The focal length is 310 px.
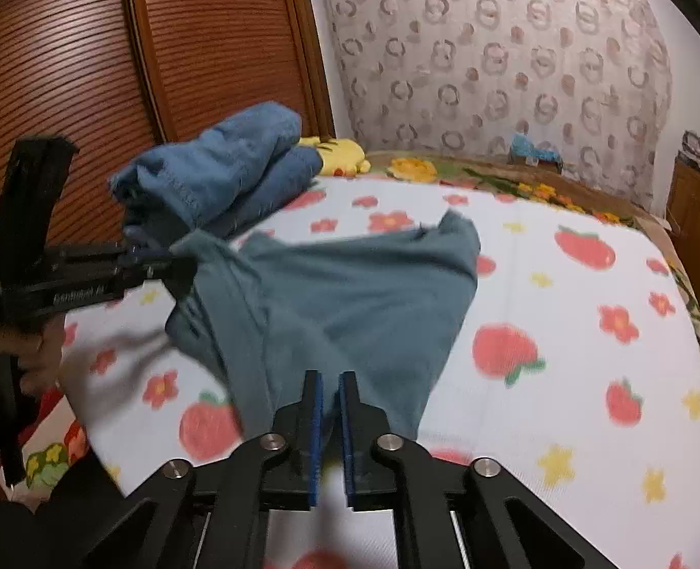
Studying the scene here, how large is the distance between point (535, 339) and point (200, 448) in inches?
8.66

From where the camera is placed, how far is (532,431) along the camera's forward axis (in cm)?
14.3

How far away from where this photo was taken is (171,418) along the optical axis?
0.571ft

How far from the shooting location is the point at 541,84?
1.457 meters

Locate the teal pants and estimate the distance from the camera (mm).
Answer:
(358, 301), 238 mm

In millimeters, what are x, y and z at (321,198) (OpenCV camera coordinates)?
(-36, -115, 431)

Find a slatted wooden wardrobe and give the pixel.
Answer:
(52, 81)

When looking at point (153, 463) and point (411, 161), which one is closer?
point (153, 463)

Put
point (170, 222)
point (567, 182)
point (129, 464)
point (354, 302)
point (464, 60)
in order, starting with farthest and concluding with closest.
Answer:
point (464, 60) → point (567, 182) → point (170, 222) → point (354, 302) → point (129, 464)

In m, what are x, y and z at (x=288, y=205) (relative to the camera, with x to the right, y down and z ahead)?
(-0.081, -0.107, 0.430)

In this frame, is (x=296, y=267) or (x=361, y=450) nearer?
(x=361, y=450)

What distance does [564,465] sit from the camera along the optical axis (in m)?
0.123

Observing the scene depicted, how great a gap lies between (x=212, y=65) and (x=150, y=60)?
232 millimetres

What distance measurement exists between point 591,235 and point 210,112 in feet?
3.472

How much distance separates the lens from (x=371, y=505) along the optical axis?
6.7 cm

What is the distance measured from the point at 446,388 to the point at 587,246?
0.248 meters

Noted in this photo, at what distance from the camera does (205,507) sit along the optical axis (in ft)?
0.198

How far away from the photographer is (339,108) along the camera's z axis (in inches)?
86.93

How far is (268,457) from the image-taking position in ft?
0.233
